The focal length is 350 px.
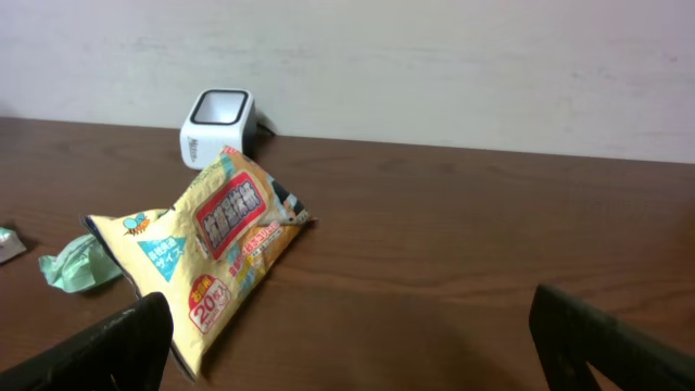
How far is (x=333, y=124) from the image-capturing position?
0.61m

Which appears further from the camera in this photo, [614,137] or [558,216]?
[614,137]

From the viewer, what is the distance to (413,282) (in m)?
0.33

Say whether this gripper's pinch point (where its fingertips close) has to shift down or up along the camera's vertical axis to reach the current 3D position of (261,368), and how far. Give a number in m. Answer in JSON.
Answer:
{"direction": "down", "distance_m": 0.092}

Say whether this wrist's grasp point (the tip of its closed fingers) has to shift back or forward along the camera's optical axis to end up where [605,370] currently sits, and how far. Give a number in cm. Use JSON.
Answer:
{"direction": "back", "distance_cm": 2.6}

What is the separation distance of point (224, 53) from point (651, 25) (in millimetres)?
636

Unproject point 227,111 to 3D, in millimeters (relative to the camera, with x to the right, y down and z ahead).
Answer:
(-171, -121, 514)

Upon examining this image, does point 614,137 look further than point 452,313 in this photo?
Yes

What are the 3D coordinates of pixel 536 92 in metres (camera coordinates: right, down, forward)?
(0.306, -0.160, 0.555)

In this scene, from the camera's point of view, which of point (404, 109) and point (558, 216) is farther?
point (404, 109)

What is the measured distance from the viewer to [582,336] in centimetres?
7.5

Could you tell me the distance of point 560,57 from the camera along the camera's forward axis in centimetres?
52.6

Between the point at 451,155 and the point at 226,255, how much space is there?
0.42 meters

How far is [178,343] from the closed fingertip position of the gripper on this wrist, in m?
0.18

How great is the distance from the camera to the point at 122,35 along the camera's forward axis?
1.876ft

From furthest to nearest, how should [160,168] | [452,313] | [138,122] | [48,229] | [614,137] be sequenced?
[138,122] → [614,137] → [160,168] → [48,229] → [452,313]

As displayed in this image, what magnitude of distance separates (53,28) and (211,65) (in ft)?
0.88

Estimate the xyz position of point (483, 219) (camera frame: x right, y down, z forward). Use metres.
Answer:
(0.167, 0.031, 0.422)

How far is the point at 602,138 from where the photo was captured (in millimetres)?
581

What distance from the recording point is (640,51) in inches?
20.21

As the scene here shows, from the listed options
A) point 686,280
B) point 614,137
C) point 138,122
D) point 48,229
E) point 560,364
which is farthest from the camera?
point 138,122

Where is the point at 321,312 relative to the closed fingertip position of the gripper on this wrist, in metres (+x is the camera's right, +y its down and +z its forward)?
(-0.019, 0.066, 0.206)

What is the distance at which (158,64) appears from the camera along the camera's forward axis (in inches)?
23.27

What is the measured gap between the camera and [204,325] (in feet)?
0.78

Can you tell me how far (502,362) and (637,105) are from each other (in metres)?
0.52

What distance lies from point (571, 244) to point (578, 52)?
0.32 m

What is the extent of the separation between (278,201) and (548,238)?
11.85 inches
